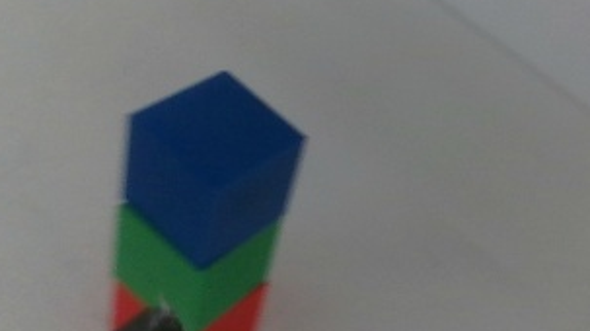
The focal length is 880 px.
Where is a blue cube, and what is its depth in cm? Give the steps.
Position in the image: (215, 145)
Edges: (149, 105), (271, 222)
Size in the image = sqrt((271 - 149)**2 + (222 - 105)**2) = 169 px
Actual size ~ 7.3 cm
Distance = focal length * actual size / size in the image = 880 * 7.3 / 169 = 38.0 cm
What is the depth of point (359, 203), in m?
0.544
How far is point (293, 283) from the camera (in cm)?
49.6
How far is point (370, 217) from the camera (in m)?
0.541
